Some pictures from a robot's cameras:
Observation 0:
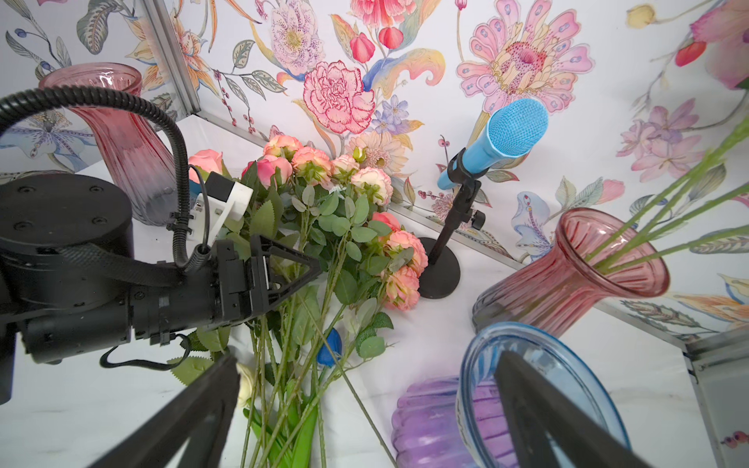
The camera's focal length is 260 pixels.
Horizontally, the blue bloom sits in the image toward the left.
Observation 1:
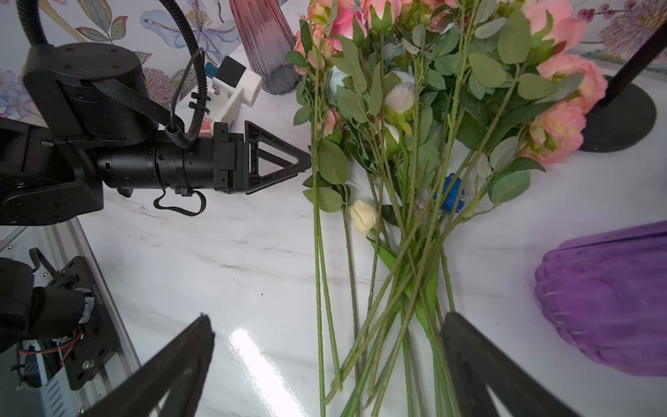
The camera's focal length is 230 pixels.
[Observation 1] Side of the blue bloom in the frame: right.
